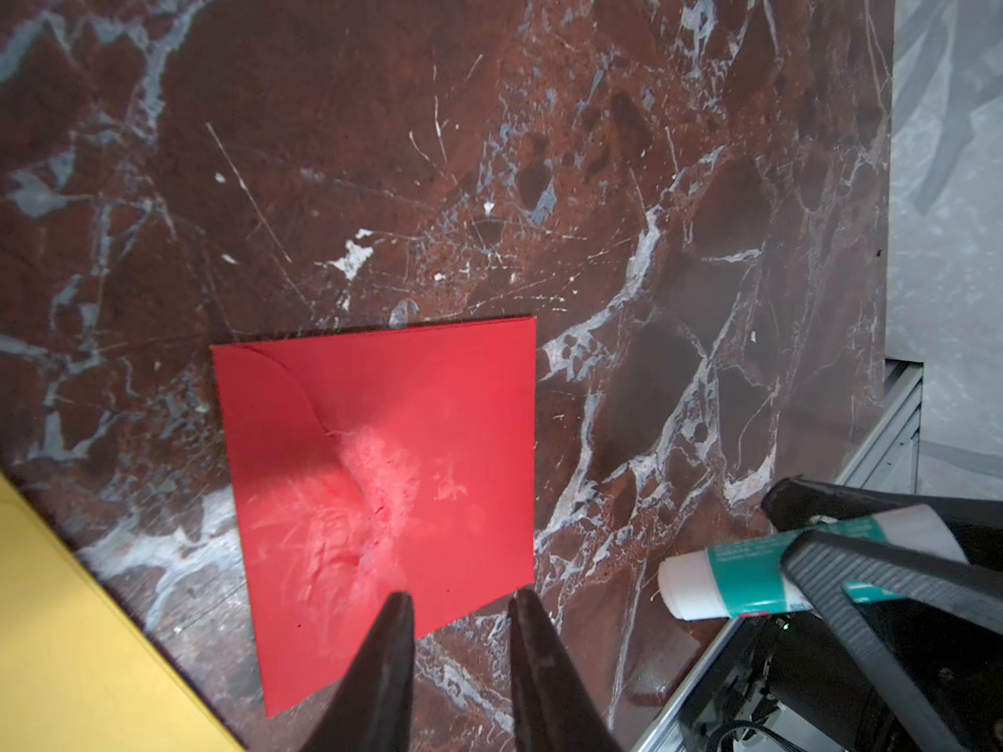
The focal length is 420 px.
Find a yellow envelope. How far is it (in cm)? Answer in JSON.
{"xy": [7, 659], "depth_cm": 9.9}
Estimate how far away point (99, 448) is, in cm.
10.4
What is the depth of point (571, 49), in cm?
15.6
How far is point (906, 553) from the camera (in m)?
0.12
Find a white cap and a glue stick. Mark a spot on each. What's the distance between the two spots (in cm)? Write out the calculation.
White cap: at (693, 599), depth ≈ 15.6 cm
Glue stick: at (726, 581), depth ≈ 15.0 cm
Offset in the image plane ≈ 1.3 cm
Depth offset = 15.6 − 15.0 = 0.6 cm
Distance = √(offset in the image plane² + depth offset²) = √(1.3² + 0.6²) = 1.4 cm
